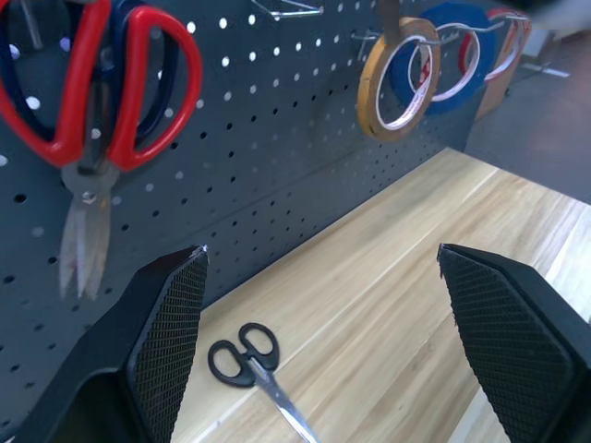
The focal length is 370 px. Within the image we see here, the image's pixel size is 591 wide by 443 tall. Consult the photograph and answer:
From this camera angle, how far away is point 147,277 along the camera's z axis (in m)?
0.079

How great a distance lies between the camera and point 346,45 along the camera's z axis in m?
0.320

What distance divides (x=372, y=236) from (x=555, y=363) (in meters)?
0.409

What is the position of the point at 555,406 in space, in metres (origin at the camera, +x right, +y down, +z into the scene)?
(0.045, 0.031, 0.061)

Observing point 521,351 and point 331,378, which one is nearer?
point 521,351

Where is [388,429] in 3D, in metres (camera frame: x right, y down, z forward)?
(0.076, 0.168, 0.294)

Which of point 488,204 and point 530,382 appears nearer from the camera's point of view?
point 530,382

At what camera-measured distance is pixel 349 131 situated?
395mm

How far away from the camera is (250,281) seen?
1.318ft

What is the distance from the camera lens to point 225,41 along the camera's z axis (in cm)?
23.3

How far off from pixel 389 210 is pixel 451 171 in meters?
0.176

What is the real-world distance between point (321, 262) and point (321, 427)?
18.1 cm

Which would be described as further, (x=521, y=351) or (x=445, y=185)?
(x=445, y=185)

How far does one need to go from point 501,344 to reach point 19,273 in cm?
25.4

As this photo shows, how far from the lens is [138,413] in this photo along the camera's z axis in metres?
0.061

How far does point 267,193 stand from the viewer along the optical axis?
353 millimetres

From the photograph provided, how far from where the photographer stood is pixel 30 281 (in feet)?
0.741
